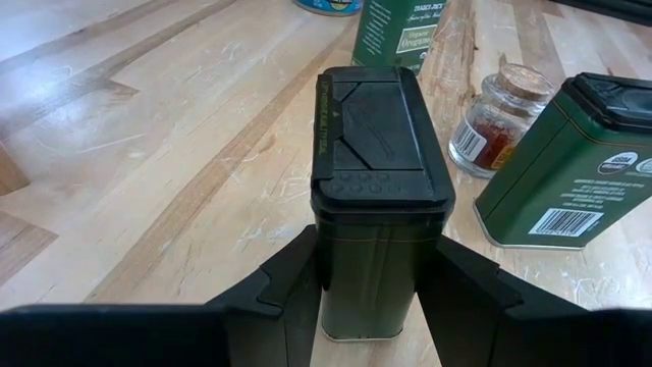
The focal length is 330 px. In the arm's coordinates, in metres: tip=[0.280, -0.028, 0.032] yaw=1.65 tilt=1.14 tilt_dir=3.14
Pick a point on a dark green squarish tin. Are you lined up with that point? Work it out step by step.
Dark green squarish tin: pixel (379, 184)
Going straight down, the gripper lands at: (359, 244)
Gap right in the image ≈ -0.007 m (as if seen from straight overhead; perspective puts the point's pixel right of the landing spot)
Gap up in the image ≈ -0.013 m (as if seen from straight overhead; perspective puts the point's pixel above the landing spot)
Image right, in the arm's axes = (cos(yaw), sin(yaw)) = (cos(1.65), sin(1.65)) = (-0.079, 0.997)
Image up, in the arm's axes = (-sin(yaw), cos(yaw)) = (-0.997, -0.079)
Move = gap right · image right + gap up · image up = -0.007 · (-0.079, 0.997) + (-0.013) · (-0.997, -0.079) = (0.014, -0.006) m
Target = tip + move = (0.280, -0.028) + (0.014, -0.006) = (0.294, -0.034) m
Distance to move = √(0.014² + (-0.006)²) = 0.015 m
Lined up (within 0.02 m)? 0.015 < 0.02, so yes
